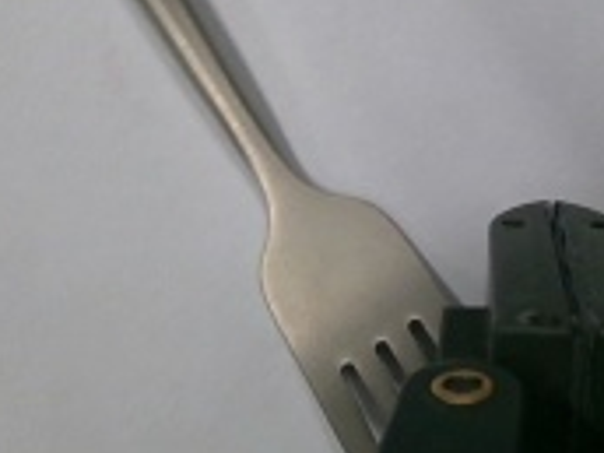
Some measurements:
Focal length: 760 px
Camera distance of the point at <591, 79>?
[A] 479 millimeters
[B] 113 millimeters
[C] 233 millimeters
B
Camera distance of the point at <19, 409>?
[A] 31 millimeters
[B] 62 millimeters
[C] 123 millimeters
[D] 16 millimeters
C
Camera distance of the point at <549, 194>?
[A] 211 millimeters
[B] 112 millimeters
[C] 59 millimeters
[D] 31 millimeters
B
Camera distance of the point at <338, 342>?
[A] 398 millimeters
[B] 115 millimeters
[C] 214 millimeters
B
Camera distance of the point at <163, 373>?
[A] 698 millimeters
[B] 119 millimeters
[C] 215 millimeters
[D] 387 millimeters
B
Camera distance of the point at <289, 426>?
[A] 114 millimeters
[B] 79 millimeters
A
